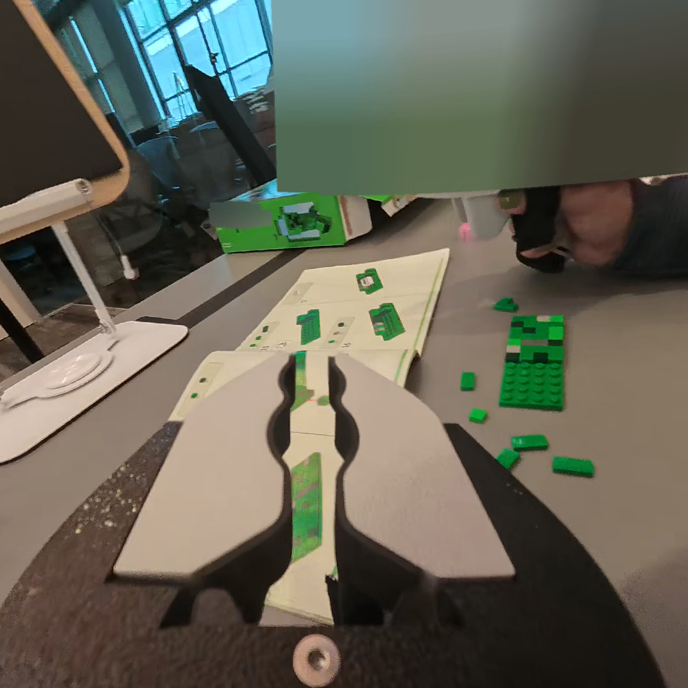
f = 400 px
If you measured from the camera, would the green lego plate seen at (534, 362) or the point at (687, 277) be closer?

The green lego plate seen at (534, 362).

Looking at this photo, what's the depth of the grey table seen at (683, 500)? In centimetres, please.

17.0 centimetres.

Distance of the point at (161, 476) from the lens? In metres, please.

0.075 metres.

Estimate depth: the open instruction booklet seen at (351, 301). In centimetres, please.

41.1 centimetres.

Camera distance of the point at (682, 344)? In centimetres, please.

25.4 centimetres.

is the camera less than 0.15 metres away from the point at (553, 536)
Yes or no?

Yes.

